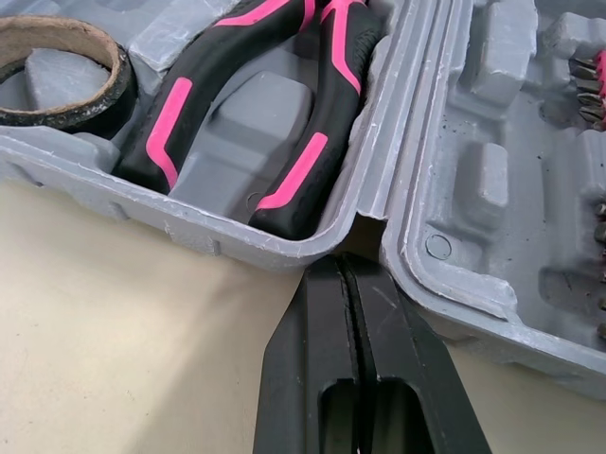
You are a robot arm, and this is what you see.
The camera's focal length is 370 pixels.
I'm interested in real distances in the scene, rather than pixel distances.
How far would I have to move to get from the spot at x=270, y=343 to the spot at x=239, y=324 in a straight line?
0.024 m

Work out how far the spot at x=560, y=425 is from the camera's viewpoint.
0.090 m

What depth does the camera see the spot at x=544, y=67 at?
0.142 m

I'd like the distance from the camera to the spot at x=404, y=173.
0.094 m

